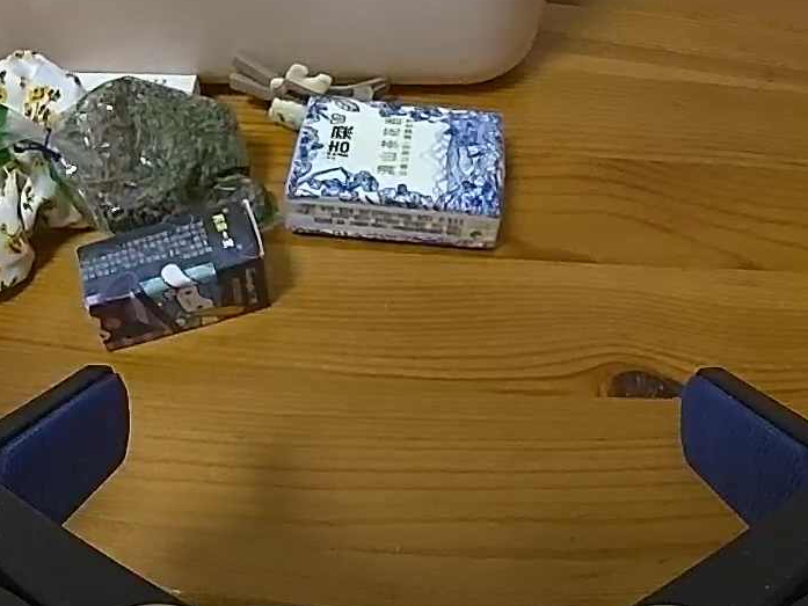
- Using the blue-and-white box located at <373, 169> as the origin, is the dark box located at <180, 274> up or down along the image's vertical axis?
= down
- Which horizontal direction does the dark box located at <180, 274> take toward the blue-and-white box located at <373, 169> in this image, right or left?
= right
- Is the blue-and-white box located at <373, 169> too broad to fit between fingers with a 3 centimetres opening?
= Yes.
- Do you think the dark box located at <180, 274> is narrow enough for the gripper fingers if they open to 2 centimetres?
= No.
